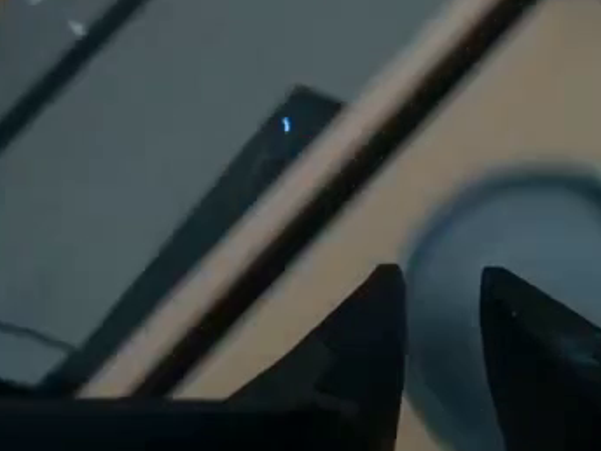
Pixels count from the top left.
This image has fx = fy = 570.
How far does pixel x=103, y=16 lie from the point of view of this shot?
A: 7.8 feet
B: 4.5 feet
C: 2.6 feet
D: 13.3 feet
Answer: B: 4.5 feet
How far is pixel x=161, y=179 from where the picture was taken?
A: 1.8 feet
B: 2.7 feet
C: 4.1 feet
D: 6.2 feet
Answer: C: 4.1 feet
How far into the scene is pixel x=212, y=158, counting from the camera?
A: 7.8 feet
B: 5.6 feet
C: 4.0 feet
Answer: C: 4.0 feet
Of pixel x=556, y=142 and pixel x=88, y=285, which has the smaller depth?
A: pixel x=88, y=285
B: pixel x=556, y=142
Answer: B: pixel x=556, y=142
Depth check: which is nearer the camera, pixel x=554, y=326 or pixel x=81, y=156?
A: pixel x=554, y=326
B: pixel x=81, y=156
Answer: A: pixel x=554, y=326
